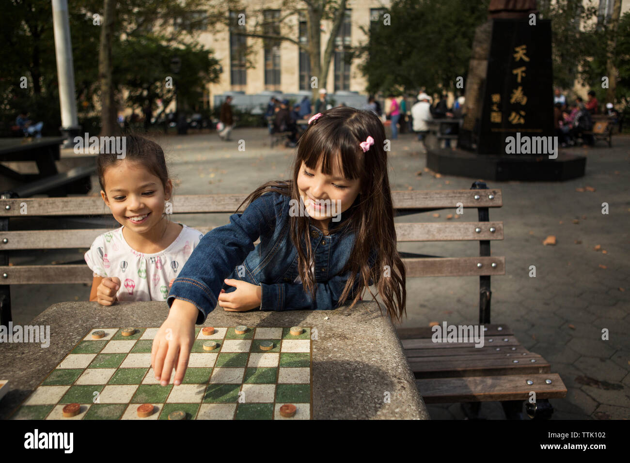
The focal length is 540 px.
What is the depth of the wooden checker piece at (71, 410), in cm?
124.9
